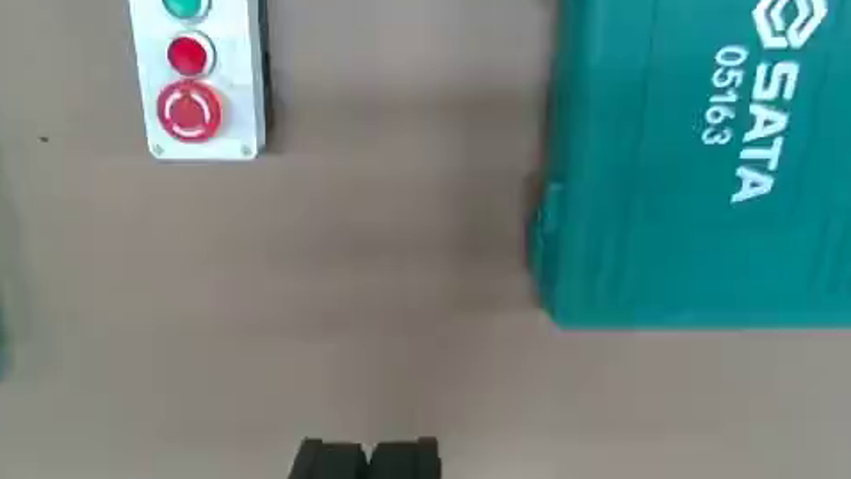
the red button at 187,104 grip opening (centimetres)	3.8
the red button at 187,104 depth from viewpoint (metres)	0.418
